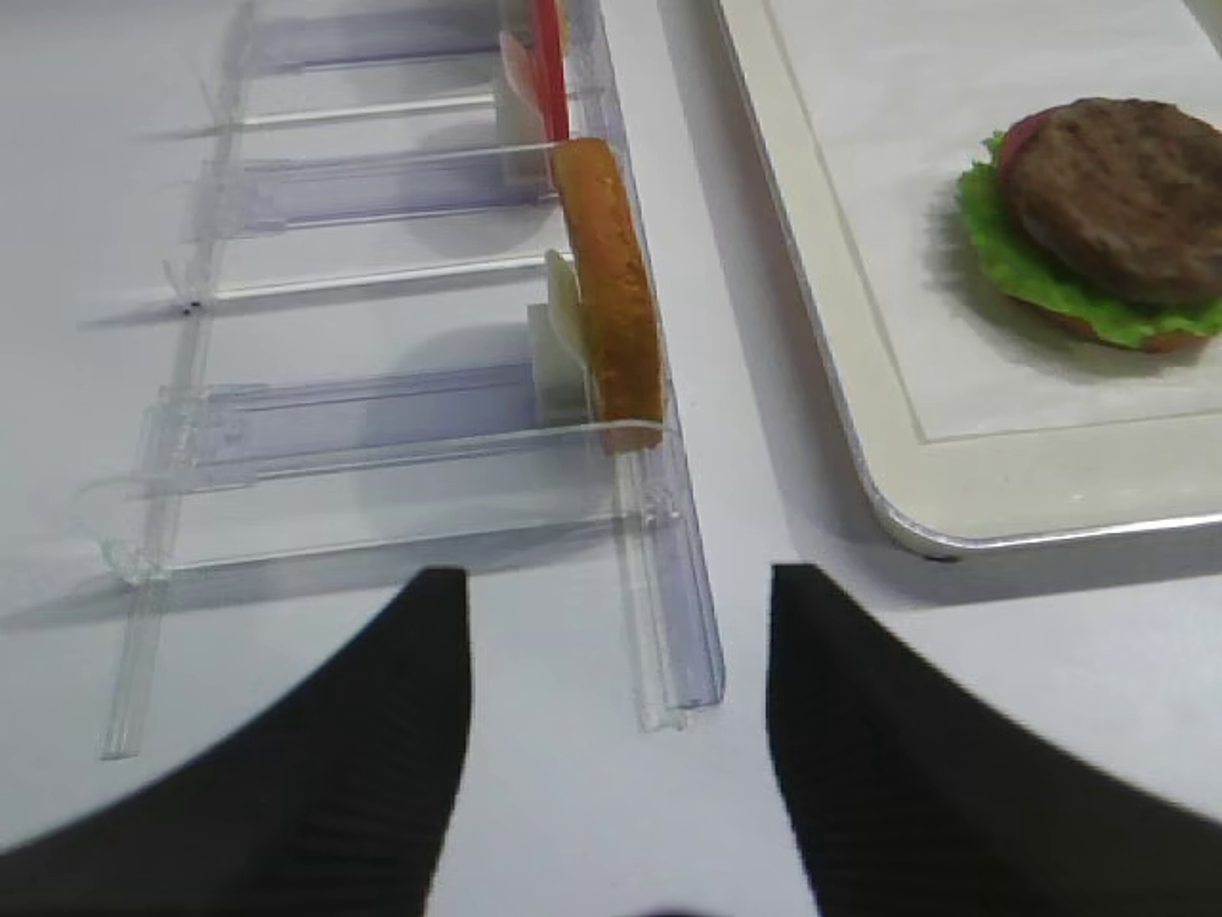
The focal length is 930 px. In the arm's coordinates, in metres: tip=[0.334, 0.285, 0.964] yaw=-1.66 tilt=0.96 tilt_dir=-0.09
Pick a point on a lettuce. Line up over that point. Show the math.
Lettuce: pixel (1016, 266)
Going straight down, the gripper lands at: (613, 862)
Offset right in the picture ≈ 0.162 m
Offset up in the picture ≈ 0.210 m
Picture right, in the arm's axes = (cos(yaw), sin(yaw)) = (cos(-1.66), sin(-1.66)) = (-0.089, -0.996)
Picture up, in the arm's axes = (-sin(yaw), cos(yaw)) = (0.996, -0.089)
Move = offset right · picture right + offset up · picture up = 0.162 · (-0.089, -0.996) + 0.210 · (0.996, -0.089) = (0.195, -0.180) m
New position = tip + move = (0.334, 0.285) + (0.195, -0.180) = (0.529, 0.105) m
Length of the move = √(0.195² + (-0.180)²) = 0.265 m
Lined up before moving (within 0.02 m)? 0.265 ≥ 0.02, so no
